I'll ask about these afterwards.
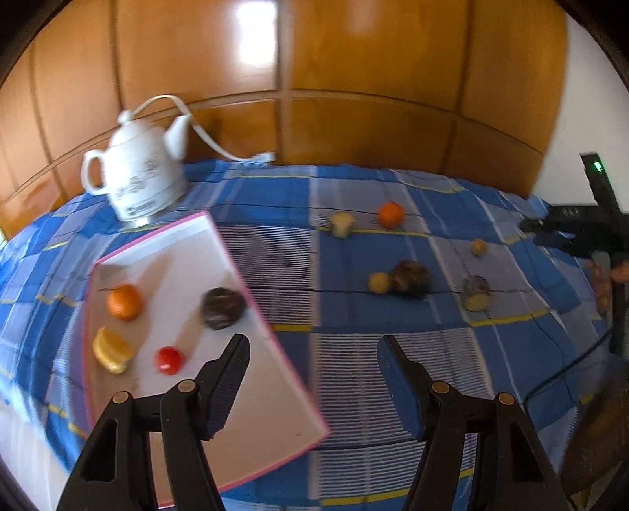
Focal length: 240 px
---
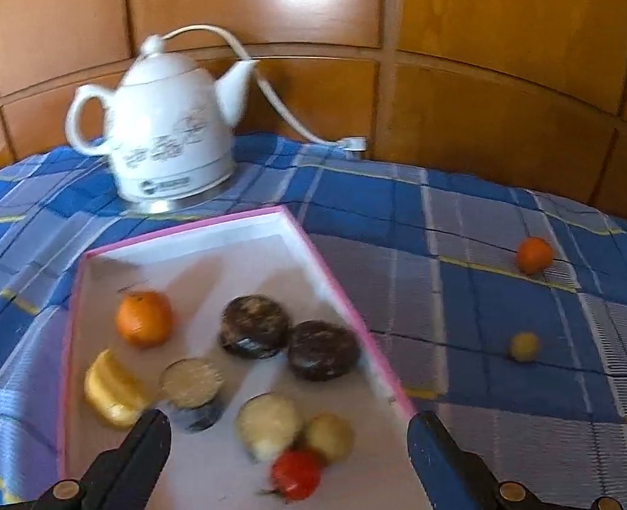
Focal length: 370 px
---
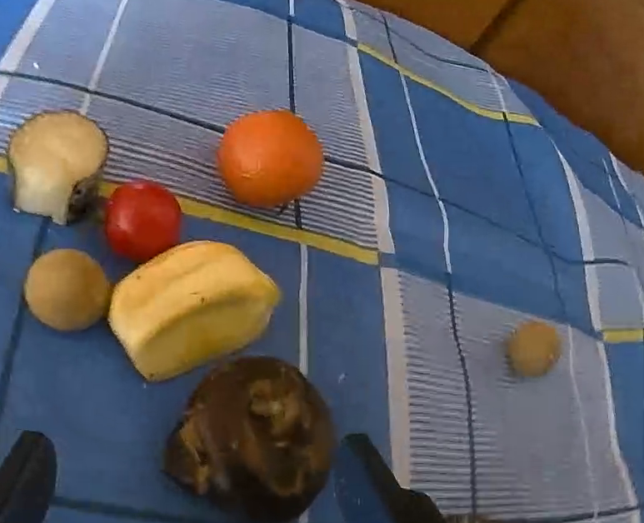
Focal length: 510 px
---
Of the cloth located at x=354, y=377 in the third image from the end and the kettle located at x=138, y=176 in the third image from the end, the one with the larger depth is the kettle.
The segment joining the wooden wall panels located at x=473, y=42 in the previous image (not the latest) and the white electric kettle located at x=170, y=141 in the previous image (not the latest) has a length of 0.403 m.
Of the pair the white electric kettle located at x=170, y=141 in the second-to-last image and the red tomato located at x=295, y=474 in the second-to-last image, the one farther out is the white electric kettle.
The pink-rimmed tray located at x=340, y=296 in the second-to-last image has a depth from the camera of 0.245 m.
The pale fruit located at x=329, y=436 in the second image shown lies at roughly 0.169 m from the camera.
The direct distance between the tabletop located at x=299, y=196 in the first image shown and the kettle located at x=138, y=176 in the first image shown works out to 0.266 m.
